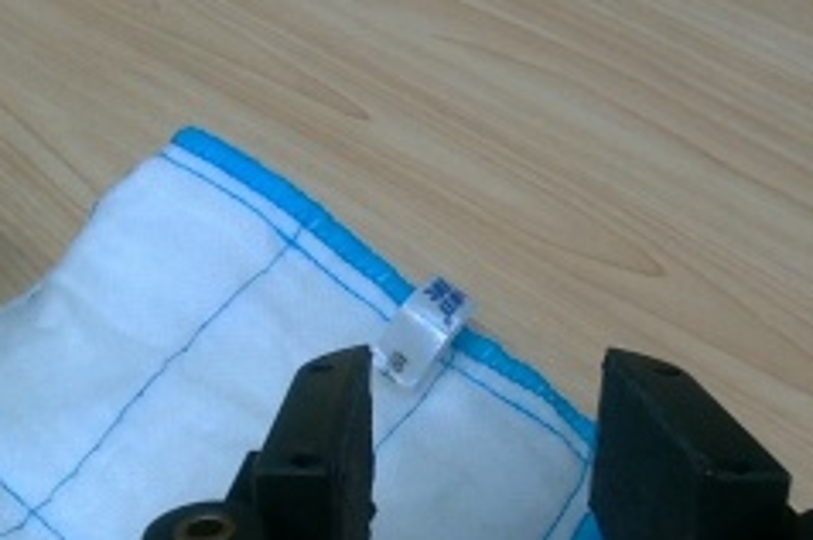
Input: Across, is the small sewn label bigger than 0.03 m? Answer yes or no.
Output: No.
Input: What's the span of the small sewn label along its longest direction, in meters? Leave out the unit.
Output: 0.024
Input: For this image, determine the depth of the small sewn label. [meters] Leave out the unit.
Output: 0.158
